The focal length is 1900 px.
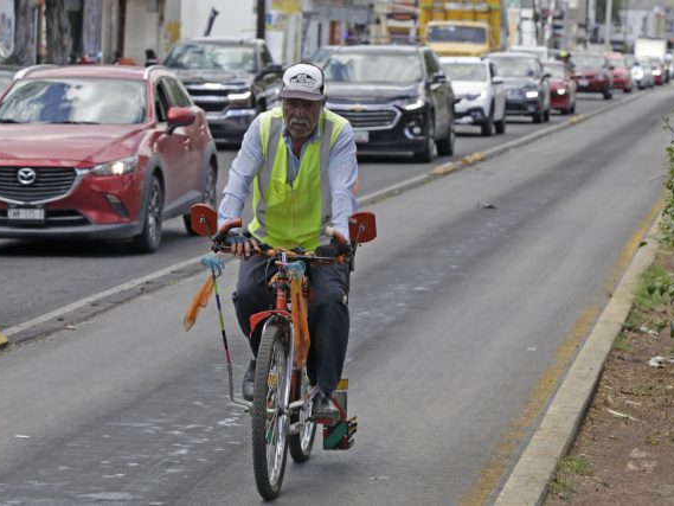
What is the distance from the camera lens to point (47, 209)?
16093 mm

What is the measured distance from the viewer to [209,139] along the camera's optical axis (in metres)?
19.1

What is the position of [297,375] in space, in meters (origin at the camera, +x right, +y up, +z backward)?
(-0.16, -0.50, -7.84)

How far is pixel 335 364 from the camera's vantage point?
7.93 meters

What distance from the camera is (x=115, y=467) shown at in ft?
26.8

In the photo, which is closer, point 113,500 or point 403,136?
point 113,500

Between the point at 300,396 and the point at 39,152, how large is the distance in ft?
28.3

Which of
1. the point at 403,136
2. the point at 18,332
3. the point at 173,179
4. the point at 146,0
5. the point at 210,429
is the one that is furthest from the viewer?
the point at 146,0

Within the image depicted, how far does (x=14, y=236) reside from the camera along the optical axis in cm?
1622

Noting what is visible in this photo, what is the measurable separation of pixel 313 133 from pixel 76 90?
10.00 m

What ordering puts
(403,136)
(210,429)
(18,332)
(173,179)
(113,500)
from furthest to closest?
(403,136)
(173,179)
(18,332)
(210,429)
(113,500)

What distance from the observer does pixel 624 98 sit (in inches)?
2871

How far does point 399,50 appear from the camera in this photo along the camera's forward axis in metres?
31.0

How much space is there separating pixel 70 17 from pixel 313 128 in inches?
1867

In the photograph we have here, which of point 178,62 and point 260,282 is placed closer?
point 260,282

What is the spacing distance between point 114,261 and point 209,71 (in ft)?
56.3

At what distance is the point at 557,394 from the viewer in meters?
10.0

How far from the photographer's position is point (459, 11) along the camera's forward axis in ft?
179

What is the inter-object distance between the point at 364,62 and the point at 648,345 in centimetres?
1918

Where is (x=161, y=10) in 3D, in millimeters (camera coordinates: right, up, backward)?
(-5746, 7959, -62223)

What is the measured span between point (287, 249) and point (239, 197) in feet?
0.99

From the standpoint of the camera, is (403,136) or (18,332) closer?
(18,332)

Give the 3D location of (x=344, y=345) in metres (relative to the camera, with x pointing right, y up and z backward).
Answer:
(0.03, -0.38, -7.90)
